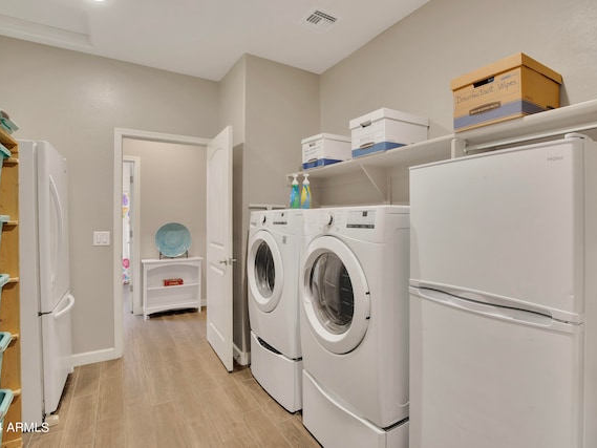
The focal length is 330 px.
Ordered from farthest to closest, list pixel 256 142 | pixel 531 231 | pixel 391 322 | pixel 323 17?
pixel 256 142 → pixel 323 17 → pixel 391 322 → pixel 531 231

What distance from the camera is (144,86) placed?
3047mm

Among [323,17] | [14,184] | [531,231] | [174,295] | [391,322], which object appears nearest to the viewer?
[531,231]

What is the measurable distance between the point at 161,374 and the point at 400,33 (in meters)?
3.13

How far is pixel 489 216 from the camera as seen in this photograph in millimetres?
1090

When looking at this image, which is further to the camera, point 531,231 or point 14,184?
point 14,184

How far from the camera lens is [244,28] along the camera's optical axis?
243 cm

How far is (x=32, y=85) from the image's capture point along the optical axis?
265cm

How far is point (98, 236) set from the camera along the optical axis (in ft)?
9.47

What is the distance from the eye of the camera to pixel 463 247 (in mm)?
1177

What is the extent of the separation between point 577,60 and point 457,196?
3.03 ft

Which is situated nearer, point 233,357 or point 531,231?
point 531,231

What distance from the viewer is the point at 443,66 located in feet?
6.51

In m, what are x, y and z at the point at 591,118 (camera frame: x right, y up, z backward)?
(1.14, 0.41, -1.24)

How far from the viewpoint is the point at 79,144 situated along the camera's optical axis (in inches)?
111

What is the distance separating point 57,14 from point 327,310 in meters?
2.79

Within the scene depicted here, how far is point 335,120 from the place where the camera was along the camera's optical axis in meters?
2.95

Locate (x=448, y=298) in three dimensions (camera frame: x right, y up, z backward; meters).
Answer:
(0.57, -0.28, -1.24)

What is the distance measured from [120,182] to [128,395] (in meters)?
1.72

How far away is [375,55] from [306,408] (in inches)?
97.9

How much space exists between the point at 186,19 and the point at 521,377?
276 cm

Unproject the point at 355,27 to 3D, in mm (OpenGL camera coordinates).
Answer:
(412, 1415, -2364)
